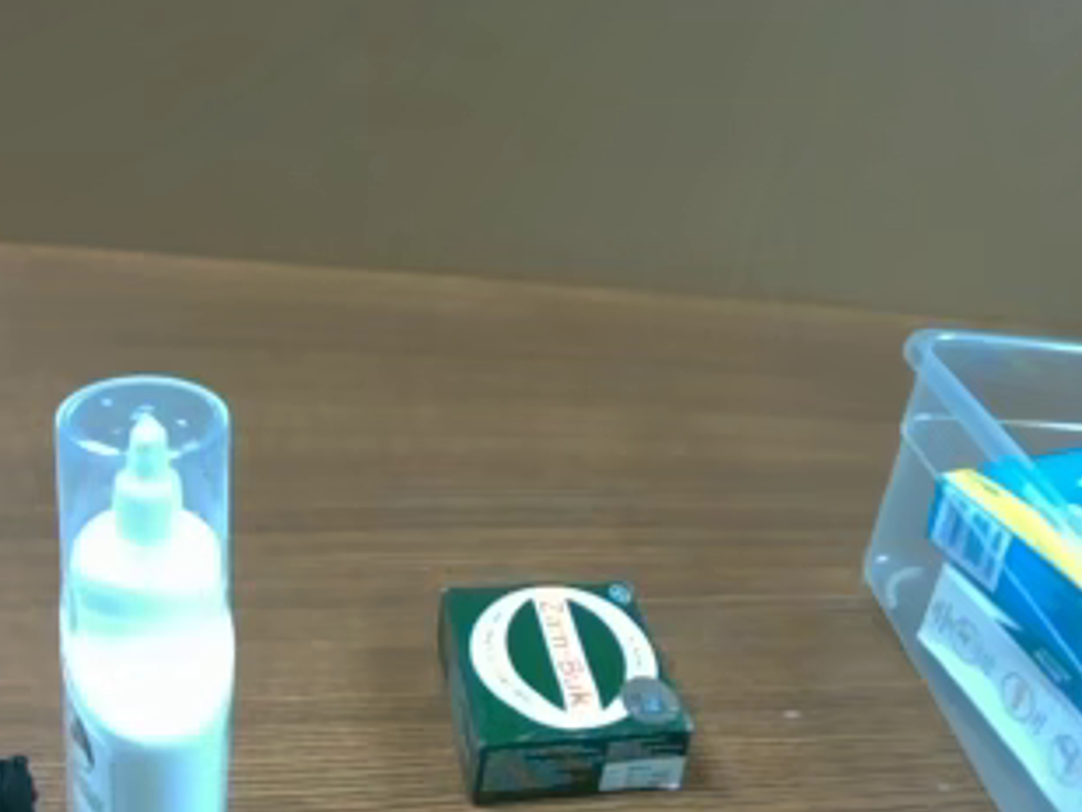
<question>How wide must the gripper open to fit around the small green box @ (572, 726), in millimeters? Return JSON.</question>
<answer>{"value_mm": 62}</answer>
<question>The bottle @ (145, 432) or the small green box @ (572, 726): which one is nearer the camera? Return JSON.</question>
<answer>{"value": "bottle"}</answer>
